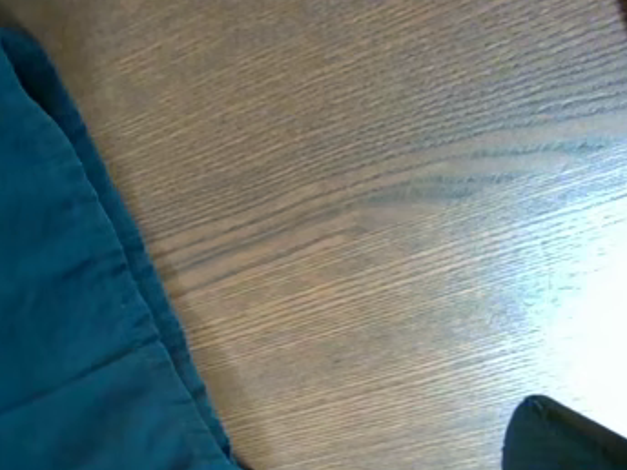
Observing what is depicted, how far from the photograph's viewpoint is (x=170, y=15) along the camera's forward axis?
0.757ft

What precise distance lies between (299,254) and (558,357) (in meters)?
0.118

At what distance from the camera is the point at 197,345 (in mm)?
275

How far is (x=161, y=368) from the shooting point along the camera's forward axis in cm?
27.8

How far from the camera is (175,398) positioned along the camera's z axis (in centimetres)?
28.3

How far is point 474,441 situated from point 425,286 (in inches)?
3.09

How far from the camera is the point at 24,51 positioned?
0.773 ft

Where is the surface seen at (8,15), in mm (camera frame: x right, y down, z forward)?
(-130, -94, 232)

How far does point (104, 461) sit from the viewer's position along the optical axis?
0.295 meters

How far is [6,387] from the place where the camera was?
11.19 inches

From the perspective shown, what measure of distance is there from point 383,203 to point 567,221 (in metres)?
0.072

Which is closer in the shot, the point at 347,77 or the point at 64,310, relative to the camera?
the point at 347,77

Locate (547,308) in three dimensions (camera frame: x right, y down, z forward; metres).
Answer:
(0.096, 0.030, 0.262)

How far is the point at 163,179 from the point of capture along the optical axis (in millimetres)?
251

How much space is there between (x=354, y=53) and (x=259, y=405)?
0.541ft

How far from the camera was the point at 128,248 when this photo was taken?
261 millimetres

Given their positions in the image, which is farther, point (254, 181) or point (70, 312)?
point (70, 312)

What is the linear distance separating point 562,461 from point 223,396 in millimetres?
215

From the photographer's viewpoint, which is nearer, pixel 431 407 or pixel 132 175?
pixel 132 175

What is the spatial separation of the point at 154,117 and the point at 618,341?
215 millimetres

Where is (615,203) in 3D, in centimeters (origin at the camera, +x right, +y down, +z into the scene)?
(11.6, -1.3, 24.8)
